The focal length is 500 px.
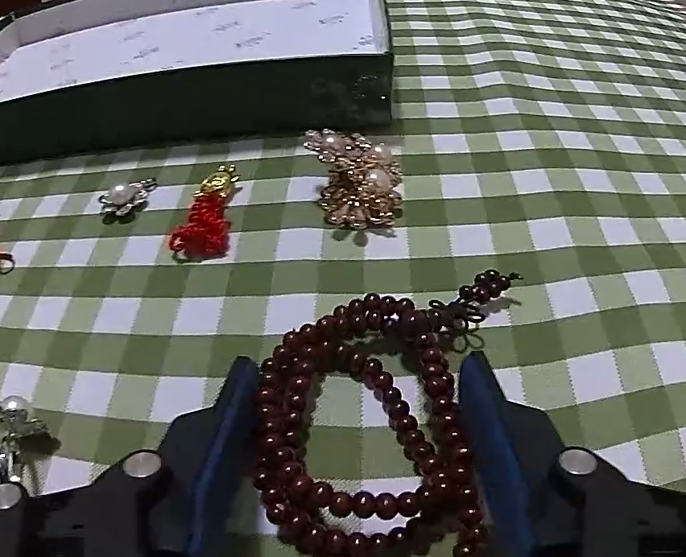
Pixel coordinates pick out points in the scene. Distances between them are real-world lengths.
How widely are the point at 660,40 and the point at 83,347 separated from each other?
0.412 m

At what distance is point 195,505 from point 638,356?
0.124 metres

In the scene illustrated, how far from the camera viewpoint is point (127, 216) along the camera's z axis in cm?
18.0

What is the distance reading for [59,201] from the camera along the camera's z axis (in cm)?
19.0

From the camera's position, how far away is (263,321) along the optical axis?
0.145 meters

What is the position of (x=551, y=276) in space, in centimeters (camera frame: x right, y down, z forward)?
(6.7, 0.0, 15.0)

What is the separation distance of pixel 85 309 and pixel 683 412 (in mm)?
188

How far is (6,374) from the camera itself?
133 mm

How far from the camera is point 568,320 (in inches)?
5.44

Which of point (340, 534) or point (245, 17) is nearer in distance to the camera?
point (340, 534)

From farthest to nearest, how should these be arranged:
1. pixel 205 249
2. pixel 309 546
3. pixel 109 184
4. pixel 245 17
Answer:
pixel 245 17 → pixel 109 184 → pixel 205 249 → pixel 309 546

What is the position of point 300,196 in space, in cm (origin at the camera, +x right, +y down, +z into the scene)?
(-1.6, -3.0, 18.1)

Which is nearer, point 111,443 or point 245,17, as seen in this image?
point 111,443

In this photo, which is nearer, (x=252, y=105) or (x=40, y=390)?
(x=40, y=390)

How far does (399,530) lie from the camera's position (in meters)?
0.101

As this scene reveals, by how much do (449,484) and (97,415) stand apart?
96 mm

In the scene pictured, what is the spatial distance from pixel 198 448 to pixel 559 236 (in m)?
0.136

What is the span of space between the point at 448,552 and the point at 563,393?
0.053 meters

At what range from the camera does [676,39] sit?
0.974 ft

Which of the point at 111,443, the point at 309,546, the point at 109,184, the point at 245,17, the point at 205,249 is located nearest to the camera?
the point at 309,546

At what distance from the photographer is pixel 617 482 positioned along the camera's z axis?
67 mm

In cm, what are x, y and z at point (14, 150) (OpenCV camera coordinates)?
(-17.0, -6.3, 20.8)

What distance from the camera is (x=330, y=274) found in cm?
15.6
